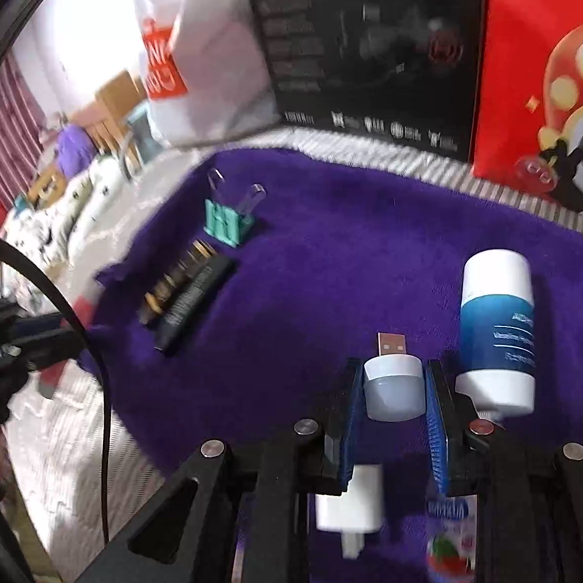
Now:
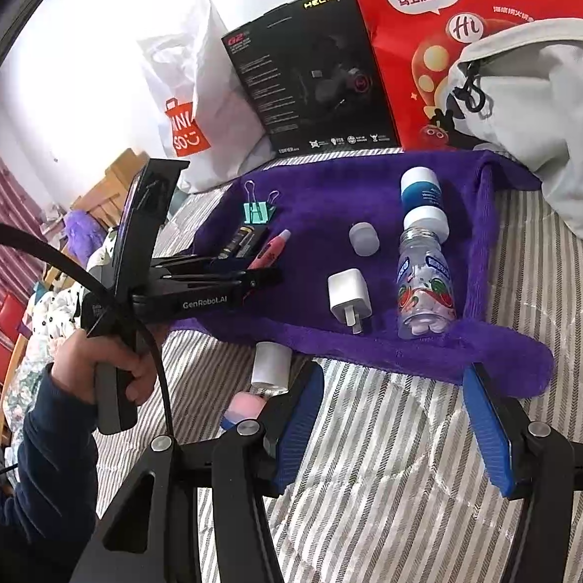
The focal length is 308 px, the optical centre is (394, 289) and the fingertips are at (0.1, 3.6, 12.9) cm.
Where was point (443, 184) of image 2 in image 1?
[536, 289]
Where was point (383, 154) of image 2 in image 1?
[449, 188]
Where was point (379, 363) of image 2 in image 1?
out of view
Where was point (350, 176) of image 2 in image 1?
[387, 206]
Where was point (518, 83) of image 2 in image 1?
out of view
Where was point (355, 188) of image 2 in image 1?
[390, 227]
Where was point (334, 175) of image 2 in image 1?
[360, 193]
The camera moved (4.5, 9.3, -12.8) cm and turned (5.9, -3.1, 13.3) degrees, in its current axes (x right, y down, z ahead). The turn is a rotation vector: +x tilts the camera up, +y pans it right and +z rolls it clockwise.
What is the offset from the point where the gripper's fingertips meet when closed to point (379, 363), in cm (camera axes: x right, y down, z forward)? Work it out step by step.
Same point in image 1: out of view, so can't triangulate
Estimated depth ~ 18.5 cm
Right of the camera = (x - centre x) * depth / focal length = (379 - 394) * 18.5 / 308 = -0.9 cm
Down from the camera = (y - centre y) * depth / focal length = (363 - 289) * 18.5 / 308 = 4.4 cm
Offset = (right, down, depth) - fingertips = (-0.9, 4.4, 18.5) - (0.1, 3.6, 12.9) = (-1.0, 0.8, 5.6) cm
Between the fingers? no
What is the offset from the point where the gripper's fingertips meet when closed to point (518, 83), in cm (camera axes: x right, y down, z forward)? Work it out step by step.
Same point in image 1: out of view, so can't triangulate
Estimated depth ~ 18.2 cm
Right of the camera ~ 9.5 cm
Down from the camera ~ -15.7 cm
Offset = (right, down, depth) - fingertips = (9.5, -15.7, 18.2) - (0.1, 3.6, 12.9) = (9.4, -19.3, 5.3) cm
Between the fingers? no
